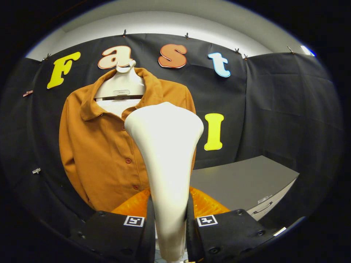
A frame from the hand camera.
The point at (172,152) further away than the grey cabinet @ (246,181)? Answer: No.
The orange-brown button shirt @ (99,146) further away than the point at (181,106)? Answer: No.
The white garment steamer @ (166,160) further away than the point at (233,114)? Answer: No.
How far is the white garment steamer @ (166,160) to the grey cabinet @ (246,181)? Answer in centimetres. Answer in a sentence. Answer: Measured point to point, the white garment steamer @ (166,160) and the grey cabinet @ (246,181) are 44 centimetres apart.
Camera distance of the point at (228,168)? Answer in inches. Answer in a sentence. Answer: The z-distance from the camera to the point at (228,168) is 19 inches.
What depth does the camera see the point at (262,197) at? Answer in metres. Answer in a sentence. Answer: From where the picture was taken, the point at (262,197) is about 0.26 metres away.
